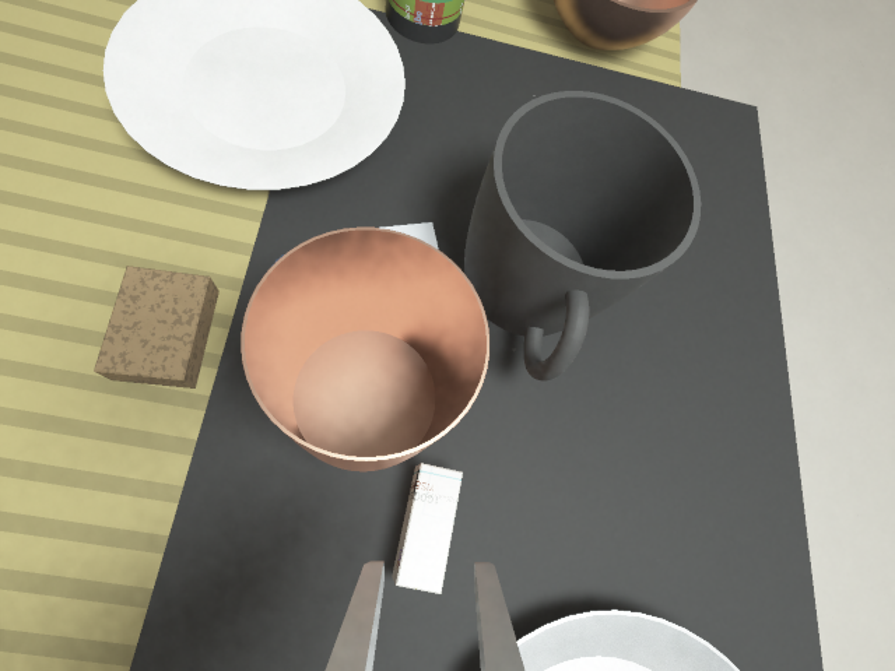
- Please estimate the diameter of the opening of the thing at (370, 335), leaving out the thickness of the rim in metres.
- 0.083 meters
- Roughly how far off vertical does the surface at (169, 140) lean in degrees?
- 69°
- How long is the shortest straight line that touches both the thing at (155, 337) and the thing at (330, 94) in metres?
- 0.057 meters
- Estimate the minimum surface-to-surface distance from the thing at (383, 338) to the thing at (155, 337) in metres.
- 0.048 meters
